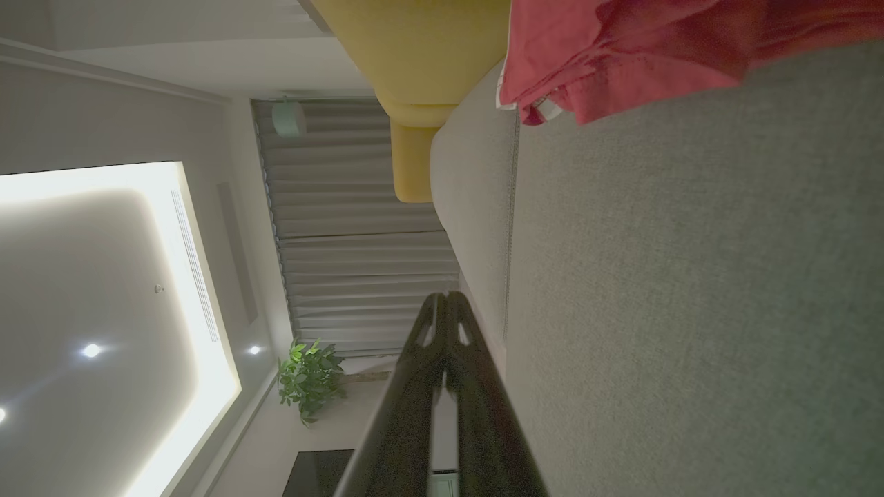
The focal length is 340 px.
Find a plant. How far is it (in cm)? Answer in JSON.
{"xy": [308, 380], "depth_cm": 337.6}
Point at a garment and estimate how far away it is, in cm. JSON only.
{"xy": [615, 71], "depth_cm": 12.0}
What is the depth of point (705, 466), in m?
0.133
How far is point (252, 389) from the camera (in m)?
3.625
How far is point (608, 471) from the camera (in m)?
0.198
